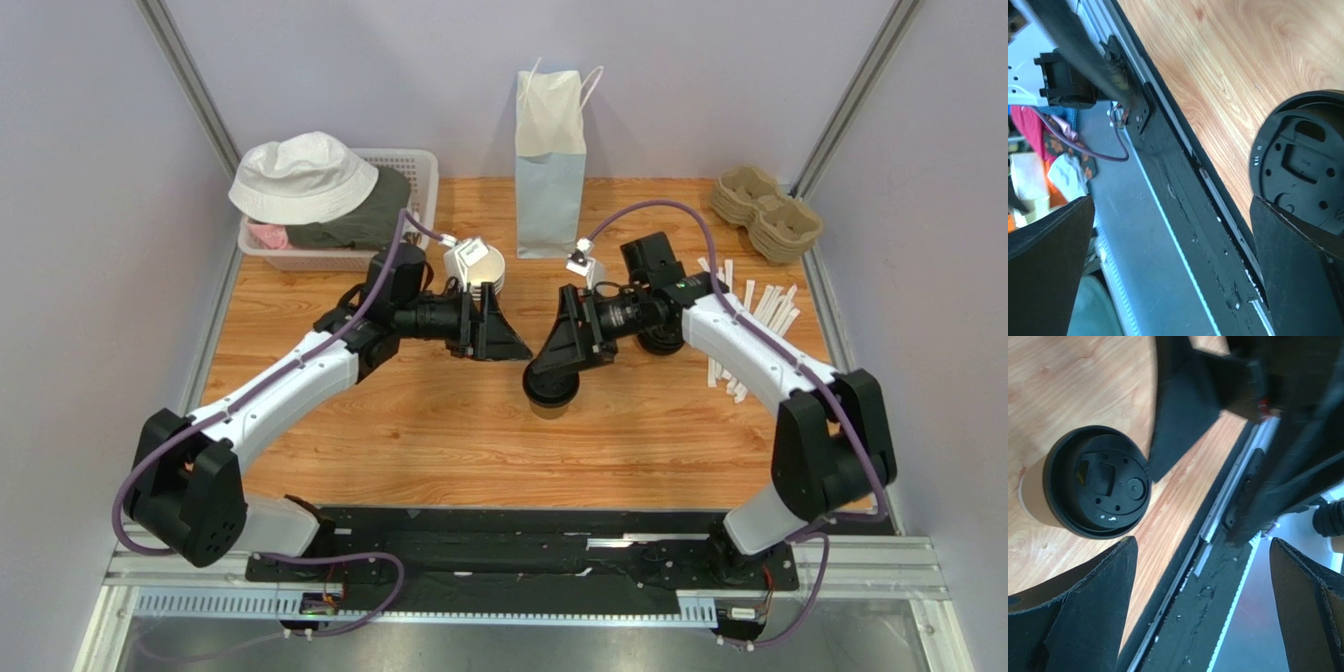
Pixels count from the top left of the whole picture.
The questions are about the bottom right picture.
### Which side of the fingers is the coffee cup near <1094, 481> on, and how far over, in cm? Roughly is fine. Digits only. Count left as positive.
8

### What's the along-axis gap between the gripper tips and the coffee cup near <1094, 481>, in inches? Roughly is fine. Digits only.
3

